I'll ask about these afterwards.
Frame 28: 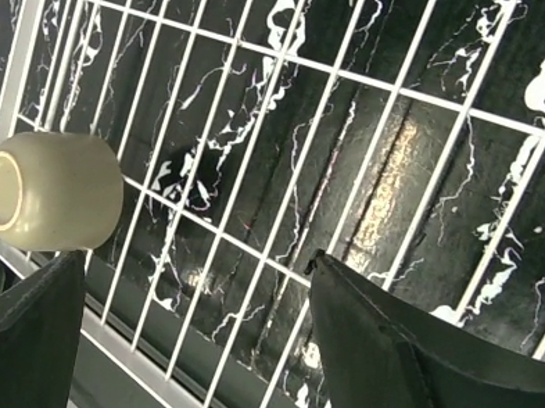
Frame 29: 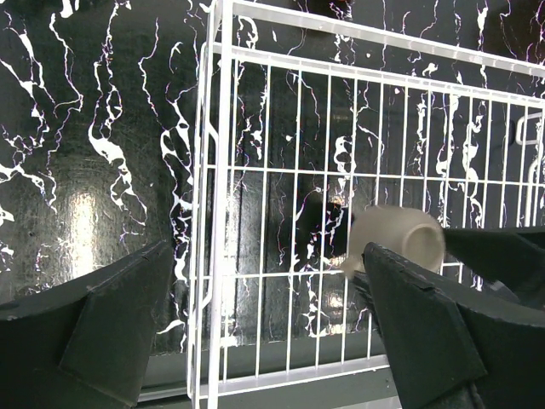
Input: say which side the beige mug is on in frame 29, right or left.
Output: right
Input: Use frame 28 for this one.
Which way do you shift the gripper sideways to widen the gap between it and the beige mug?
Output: right
